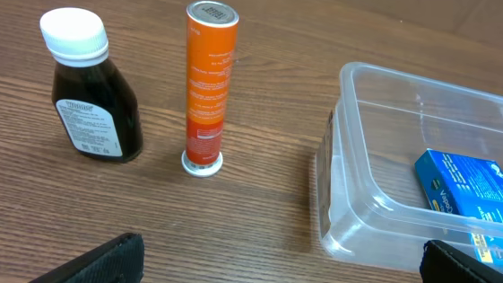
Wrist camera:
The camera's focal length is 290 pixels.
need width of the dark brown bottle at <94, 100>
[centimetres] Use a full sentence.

For the dark brown bottle at <94, 100>, the width is 4.5 centimetres.

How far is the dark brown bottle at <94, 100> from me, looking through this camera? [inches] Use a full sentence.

The dark brown bottle at <94, 100> lies at roughly 7.2 inches from the camera.

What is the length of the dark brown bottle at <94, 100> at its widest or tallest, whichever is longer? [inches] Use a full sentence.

The length of the dark brown bottle at <94, 100> is about 4.3 inches.

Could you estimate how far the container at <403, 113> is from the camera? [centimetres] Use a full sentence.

From where the picture was taken, the container at <403, 113> is about 25.7 centimetres away.

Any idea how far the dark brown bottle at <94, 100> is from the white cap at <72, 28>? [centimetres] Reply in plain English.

Straight-line distance, the dark brown bottle at <94, 100> to the white cap at <72, 28>: 4.4 centimetres.

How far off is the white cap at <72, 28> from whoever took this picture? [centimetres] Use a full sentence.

The distance between the lens and the white cap at <72, 28> is 15.6 centimetres.

